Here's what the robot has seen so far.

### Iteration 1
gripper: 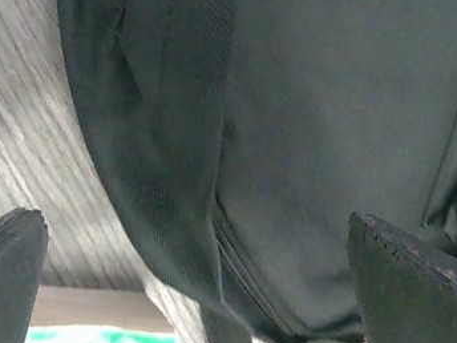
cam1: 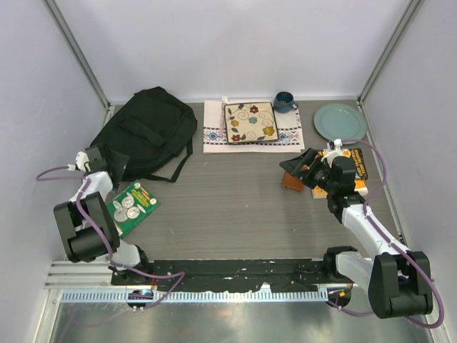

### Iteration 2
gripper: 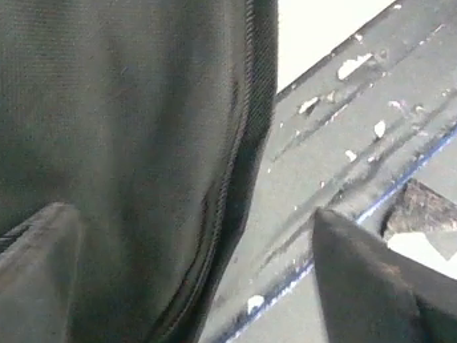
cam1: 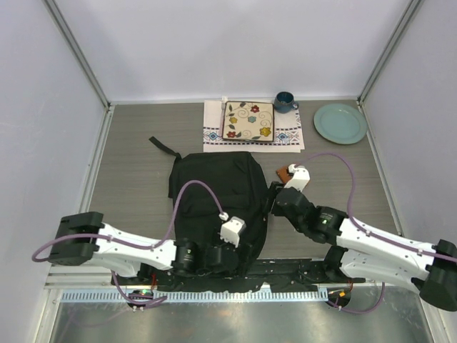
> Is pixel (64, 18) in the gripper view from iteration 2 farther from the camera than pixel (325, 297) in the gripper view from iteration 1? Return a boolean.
false
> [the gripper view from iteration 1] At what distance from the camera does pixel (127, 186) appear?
7.0 inches
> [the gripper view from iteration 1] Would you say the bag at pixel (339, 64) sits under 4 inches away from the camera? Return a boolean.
false
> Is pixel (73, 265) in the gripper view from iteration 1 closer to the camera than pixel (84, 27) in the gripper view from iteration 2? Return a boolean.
false
